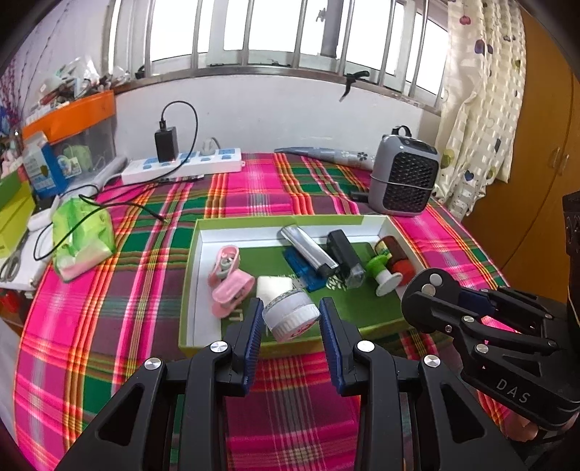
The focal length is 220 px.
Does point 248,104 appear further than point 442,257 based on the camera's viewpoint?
Yes

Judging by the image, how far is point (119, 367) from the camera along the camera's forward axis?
0.431 feet

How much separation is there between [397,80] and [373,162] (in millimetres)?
453

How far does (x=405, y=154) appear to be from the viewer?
0.877 feet

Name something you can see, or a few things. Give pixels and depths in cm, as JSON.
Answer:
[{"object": "power strip", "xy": [183, 170], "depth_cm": 37.1}, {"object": "silver case", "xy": [308, 250], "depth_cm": 22.5}, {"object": "green box", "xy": [202, 236], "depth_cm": 24.5}, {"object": "grey heater", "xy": [404, 181], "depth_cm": 29.5}, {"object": "plaid cloth", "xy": [108, 326], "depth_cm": 15.6}, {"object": "small white round jar", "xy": [290, 315], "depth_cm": 10.0}]

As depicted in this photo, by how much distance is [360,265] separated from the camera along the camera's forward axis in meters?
0.214

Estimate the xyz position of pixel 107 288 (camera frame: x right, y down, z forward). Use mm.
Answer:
(-205, 47, 187)

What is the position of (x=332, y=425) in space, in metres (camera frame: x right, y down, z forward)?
(0.033, 0.136, 0.127)

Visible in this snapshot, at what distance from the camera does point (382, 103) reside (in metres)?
0.559

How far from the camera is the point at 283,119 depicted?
1.839ft

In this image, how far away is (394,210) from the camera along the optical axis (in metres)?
0.326

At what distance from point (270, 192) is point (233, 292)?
0.712 ft

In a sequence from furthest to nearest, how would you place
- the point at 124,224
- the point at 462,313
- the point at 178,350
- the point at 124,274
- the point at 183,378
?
the point at 124,224, the point at 124,274, the point at 178,350, the point at 462,313, the point at 183,378

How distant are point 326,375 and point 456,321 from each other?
110 mm

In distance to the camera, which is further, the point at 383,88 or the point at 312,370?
the point at 383,88

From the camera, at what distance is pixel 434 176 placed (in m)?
0.294

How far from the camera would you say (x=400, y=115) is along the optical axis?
1.940 ft

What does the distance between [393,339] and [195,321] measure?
0.604ft
